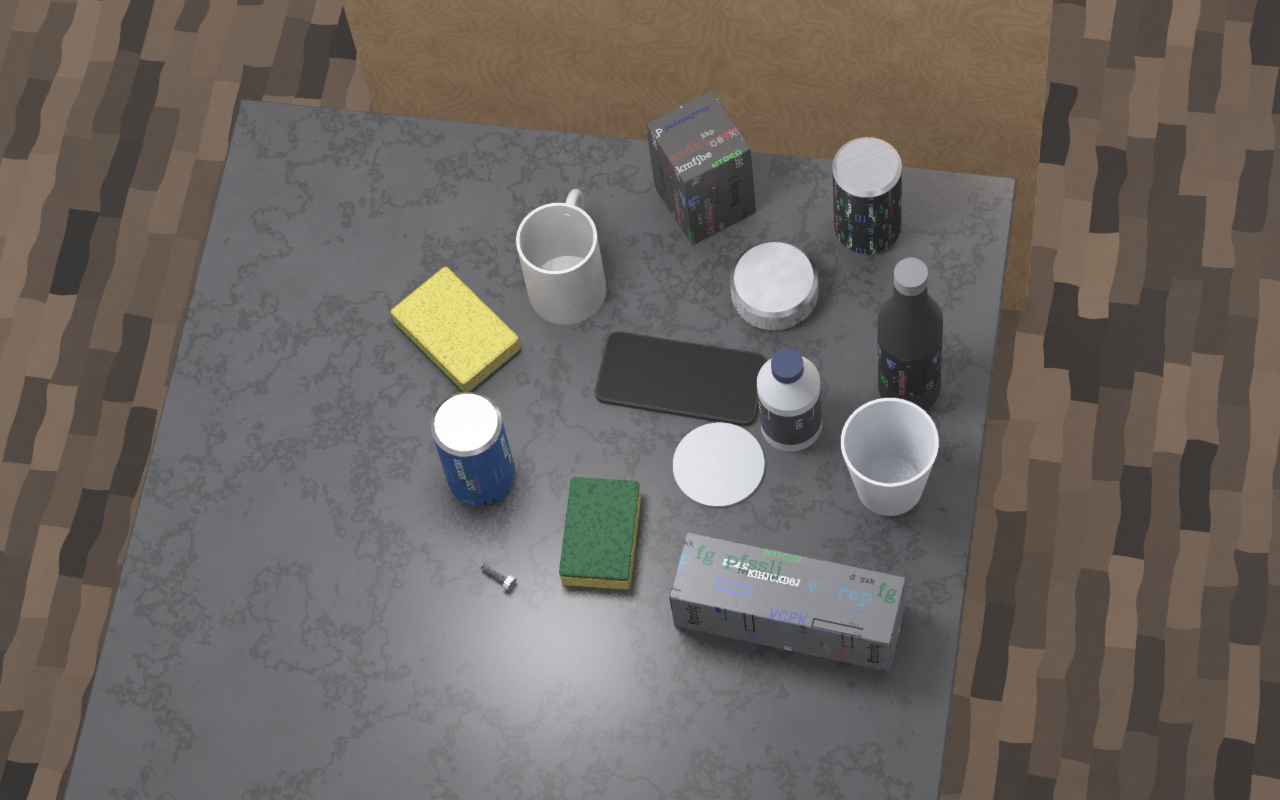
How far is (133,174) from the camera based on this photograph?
13.442ft

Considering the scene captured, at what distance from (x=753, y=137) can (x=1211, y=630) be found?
32.65 inches

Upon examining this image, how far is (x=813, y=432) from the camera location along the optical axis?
284.4 centimetres

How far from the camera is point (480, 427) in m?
2.761

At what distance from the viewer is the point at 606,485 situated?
283.0 cm

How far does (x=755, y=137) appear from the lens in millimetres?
3613

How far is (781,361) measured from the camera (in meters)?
2.758

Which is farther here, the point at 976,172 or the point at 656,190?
the point at 976,172

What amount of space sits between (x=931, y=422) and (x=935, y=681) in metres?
0.237

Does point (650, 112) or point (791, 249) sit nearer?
point (791, 249)

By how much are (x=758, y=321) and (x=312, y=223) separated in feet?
1.532

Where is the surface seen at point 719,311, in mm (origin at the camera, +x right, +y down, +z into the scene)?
(78, -86, 2932)

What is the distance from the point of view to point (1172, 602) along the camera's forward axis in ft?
12.185

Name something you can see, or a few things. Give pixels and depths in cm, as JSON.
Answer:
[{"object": "bottle", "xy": [789, 401], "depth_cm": 277.5}]

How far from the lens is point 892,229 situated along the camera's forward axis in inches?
114.83

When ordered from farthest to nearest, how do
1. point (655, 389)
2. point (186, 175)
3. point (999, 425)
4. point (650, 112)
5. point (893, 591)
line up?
point (186, 175)
point (999, 425)
point (650, 112)
point (655, 389)
point (893, 591)

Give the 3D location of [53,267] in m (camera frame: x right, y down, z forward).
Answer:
(-0.790, -0.179, 4.043)

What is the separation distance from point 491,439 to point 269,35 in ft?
5.149
